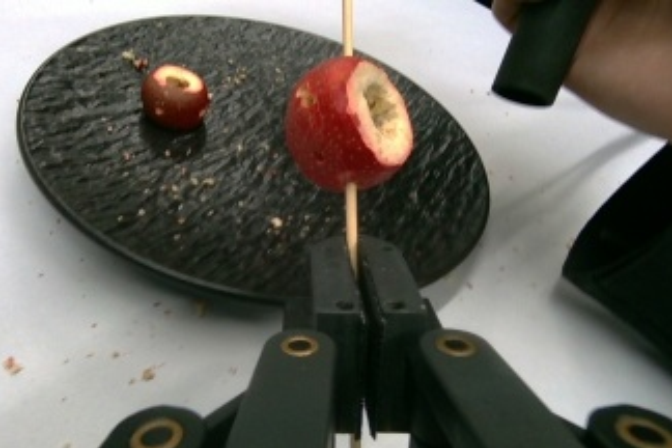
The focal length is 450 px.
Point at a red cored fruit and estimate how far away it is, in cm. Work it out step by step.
Position in the image: (349, 125)
Endpoints: (317, 68), (375, 183)
Size in pixels = √((375 - 317)² + (183 - 68)²) = 129 px
Actual size ≈ 2.5 cm
Distance = focal length · actual size / size in pixels = 450 · 2.5 / 129 = 8.7 cm
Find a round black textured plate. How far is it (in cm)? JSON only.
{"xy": [196, 202], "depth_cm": 17.7}
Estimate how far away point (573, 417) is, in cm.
16.4
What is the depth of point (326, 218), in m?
0.191
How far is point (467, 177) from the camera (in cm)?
21.9
